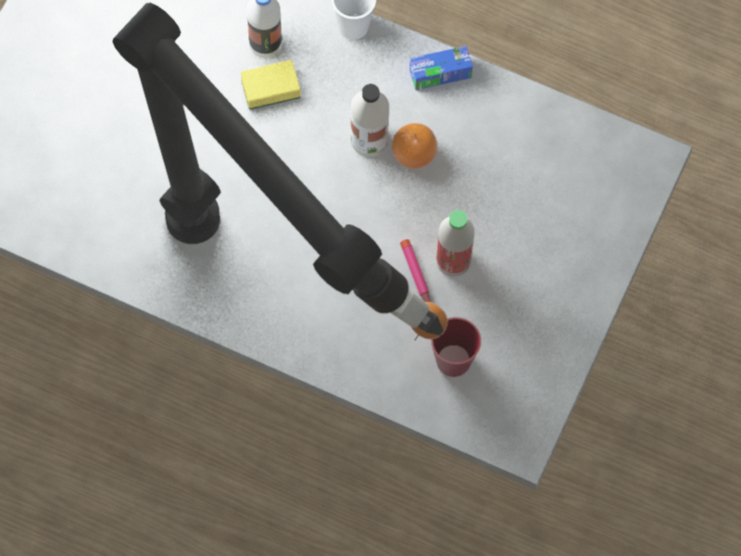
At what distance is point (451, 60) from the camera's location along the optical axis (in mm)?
4575

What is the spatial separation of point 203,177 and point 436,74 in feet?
1.542

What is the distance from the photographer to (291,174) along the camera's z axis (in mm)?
3917

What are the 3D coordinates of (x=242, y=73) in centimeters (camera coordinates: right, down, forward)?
(-22.3, -35.5, 457.1)

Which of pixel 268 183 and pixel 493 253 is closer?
pixel 268 183

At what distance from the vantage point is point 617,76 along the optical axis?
217.21 inches

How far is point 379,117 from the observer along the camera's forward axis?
174.35 inches

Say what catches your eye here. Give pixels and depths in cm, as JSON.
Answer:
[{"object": "marker", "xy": [415, 270], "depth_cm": 445.5}]

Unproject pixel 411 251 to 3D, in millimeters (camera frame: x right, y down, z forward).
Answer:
(70, -45, 4469)

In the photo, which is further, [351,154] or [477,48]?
[477,48]

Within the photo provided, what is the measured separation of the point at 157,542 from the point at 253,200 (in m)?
0.908

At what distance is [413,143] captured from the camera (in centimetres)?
448.6

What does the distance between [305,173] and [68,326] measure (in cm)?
93.8

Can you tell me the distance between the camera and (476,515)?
5.149 m

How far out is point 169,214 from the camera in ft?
14.527

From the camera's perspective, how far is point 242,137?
3911 mm

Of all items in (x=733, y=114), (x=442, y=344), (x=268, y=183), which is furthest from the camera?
(x=733, y=114)

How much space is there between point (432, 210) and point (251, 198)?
0.311 metres
